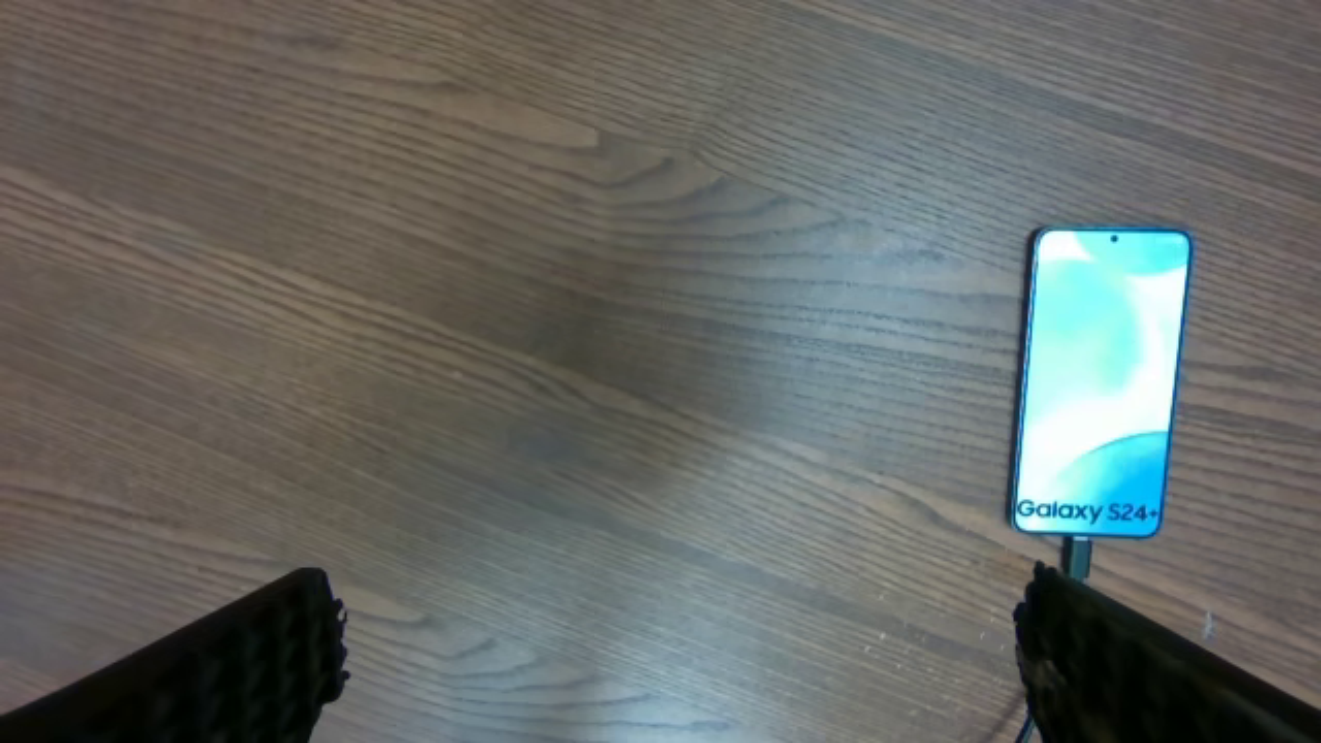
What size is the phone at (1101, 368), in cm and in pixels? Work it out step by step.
True span: about 15.6 cm
Edges: (1086, 535), (1114, 228)
Span in the image = sqrt((1114 - 1086)^2 + (535 - 228)^2) = 308 px
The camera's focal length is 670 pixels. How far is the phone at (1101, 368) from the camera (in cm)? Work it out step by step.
Distance from the camera = focal length * true span / span in the image = 670 * 15.6 / 308 = 33.9 cm
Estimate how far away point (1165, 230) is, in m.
0.325
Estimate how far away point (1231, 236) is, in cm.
33.2
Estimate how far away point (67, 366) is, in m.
0.379
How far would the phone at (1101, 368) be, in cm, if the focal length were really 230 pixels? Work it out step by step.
Distance from the camera = focal length * true span / span in the image = 230 * 15.6 / 308 = 11.6 cm
